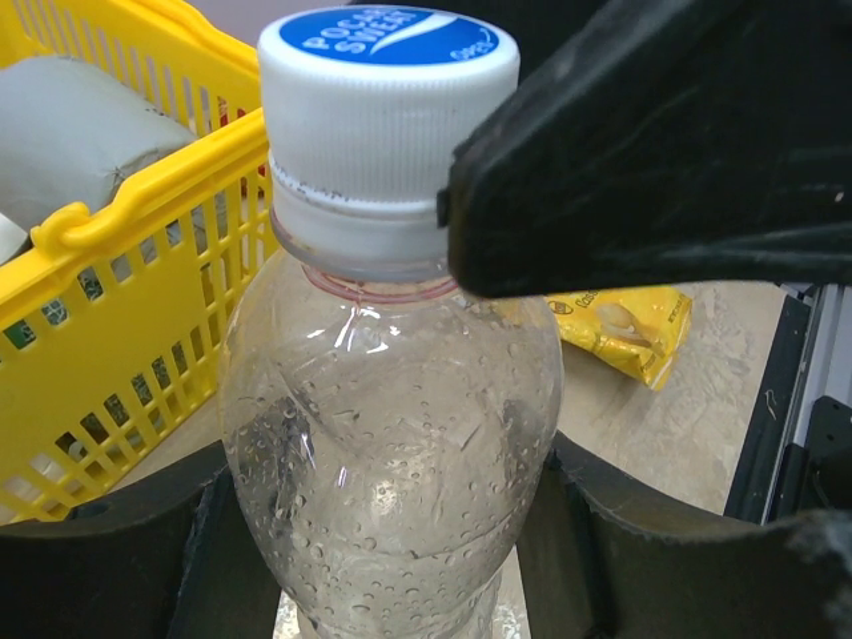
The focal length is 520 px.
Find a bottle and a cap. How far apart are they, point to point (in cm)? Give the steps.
Bottle: at (389, 402), depth ≈ 7.2 cm
Cap: at (377, 89), depth ≈ 4.8 cm
Offset in the image plane ≈ 3.3 cm
Depth offset = 7.2 - 4.8 = 2.4 cm
Distance = sqrt(offset in the image plane^2 + depth offset^2) = sqrt(3.3^2 + 2.4^2) = 4.1 cm
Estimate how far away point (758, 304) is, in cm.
58.7
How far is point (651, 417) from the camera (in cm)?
47.5
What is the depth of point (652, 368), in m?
0.445
